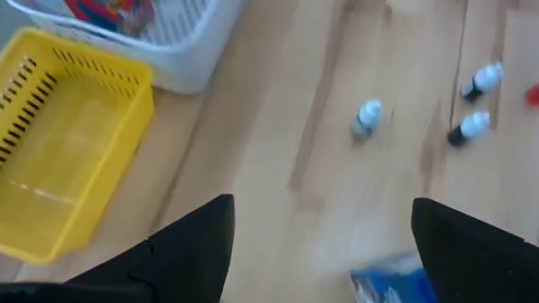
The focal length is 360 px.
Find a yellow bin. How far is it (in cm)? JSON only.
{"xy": [43, 130], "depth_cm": 29.8}
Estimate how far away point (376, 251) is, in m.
0.289
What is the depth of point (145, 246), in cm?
7.2
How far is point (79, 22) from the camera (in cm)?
24.1
